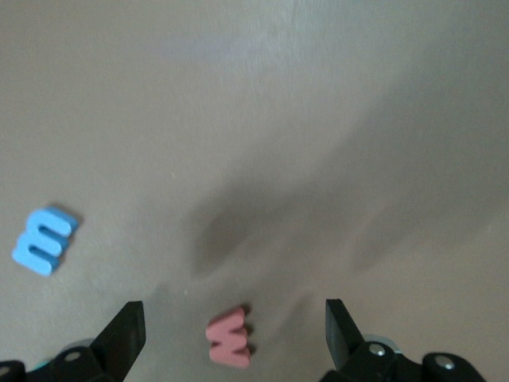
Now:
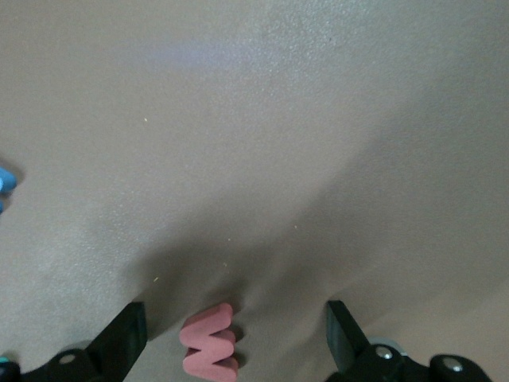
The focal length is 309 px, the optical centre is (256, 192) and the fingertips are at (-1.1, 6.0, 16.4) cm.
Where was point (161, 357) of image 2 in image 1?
[193, 349]
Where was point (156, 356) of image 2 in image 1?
[188, 349]
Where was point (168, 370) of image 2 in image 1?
[198, 358]
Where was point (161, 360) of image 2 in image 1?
[193, 351]
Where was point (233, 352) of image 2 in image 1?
[246, 344]
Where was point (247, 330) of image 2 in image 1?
[257, 327]
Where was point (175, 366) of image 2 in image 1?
[203, 355]
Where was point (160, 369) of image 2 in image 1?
[192, 358]
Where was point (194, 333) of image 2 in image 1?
[216, 331]
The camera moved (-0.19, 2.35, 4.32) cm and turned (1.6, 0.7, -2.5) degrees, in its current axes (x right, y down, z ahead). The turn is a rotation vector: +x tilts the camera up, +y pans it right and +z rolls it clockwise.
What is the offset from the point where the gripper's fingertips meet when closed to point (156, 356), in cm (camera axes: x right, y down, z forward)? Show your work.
In image 1: (188, 349)
Lens distortion: small
With the camera's turn undone = (188, 349) rotated by (-1.6, -0.7, 2.5) degrees = (176, 357)
Parallax in x = 176 − 156 = 20 px
Pixels from centre = 176 − 256 = -80 px
Depth = (focal length × move right − pixels from centre × move ahead) / parallax = (309 × (-0.19) − (-80) × 4.32) / 20 = (-58.71 − (-345.6)) / 20 = 286.89 / 20 = 14.3 cm
Right of the camera = (x − centre x) × depth / focal length = (156 − 256) × 14.3 / 309 = -4.6 cm
Down from the camera = (y − centre y) × depth / focal length = (356 − 192) × 14.3 / 309 = 7.6 cm
Offset = (right, down, depth) − fingertips = (-4.6, 7.6, 14.3) − (-1.1, 6.0, 16.4) = (-3.5, 1.6, -2.1) cm
Between the fingers? maybe
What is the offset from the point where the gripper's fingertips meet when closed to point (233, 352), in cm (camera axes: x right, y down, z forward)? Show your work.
In image 1: (246, 344)
Lens distortion: small
With the camera's turn undone = (246, 344) rotated by (-1.6, -0.7, 2.5) degrees = (235, 354)
Parallax in x = 235 − 233 = 2 px, too small to triangulate
Depth by eye ≈ 14.5 cm
Right of the camera = (x − centre x) × depth / focal length = (233 − 256) × 14.5 / 309 = -1.1 cm
Down from the camera = (y − centre y) × depth / focal length = (352 − 192) × 14.5 / 309 = 7.5 cm
Offset = (right, down, depth) − fingertips = (-1.1, 7.5, 14.5) − (-1.1, 6.0, 16.4) = (0.0, 1.5, -1.9) cm
Between the fingers? maybe
